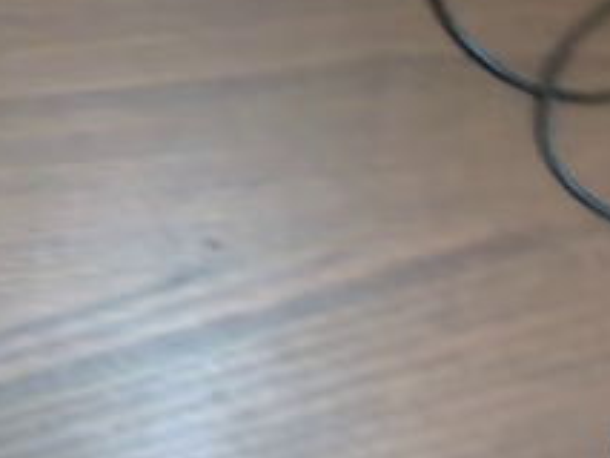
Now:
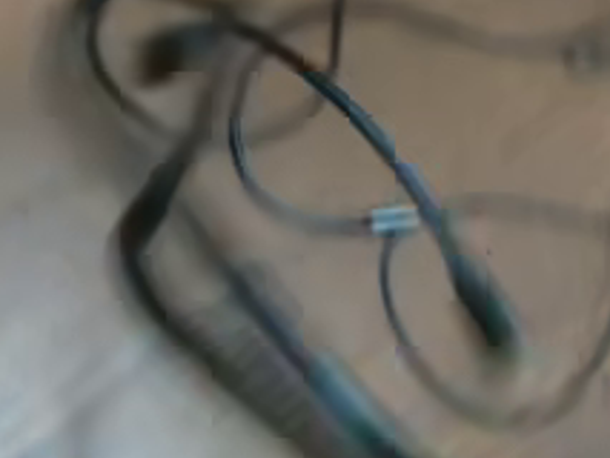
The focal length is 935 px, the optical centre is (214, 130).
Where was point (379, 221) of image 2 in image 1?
out of view
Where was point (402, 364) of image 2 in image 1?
out of view
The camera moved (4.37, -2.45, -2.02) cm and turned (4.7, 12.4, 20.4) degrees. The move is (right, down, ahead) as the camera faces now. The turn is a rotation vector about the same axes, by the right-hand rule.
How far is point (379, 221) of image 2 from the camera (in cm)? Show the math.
Same point in image 1: out of view, so can't triangulate
Depth by eye ≈ 52.0 cm
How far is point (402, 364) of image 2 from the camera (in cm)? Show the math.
Same point in image 1: out of view, so can't triangulate
Depth by eye ≈ 47.7 cm
